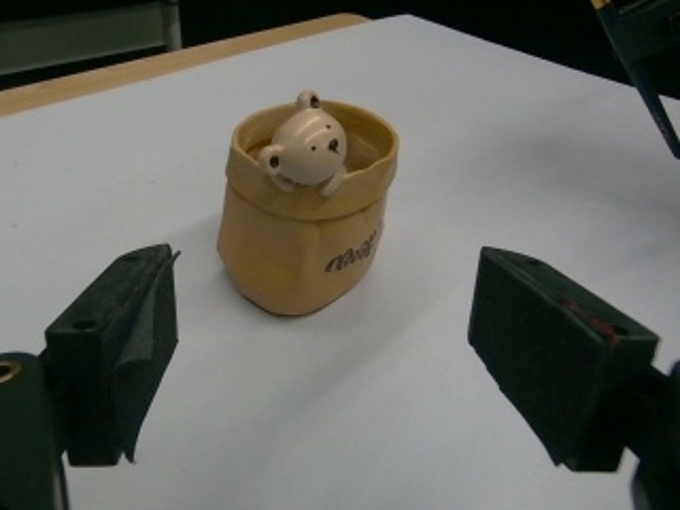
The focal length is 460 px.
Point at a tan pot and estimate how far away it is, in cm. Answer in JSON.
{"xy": [298, 236], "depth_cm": 19.5}
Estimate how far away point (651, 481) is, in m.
0.065
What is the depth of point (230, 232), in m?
0.218
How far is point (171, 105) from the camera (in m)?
0.392
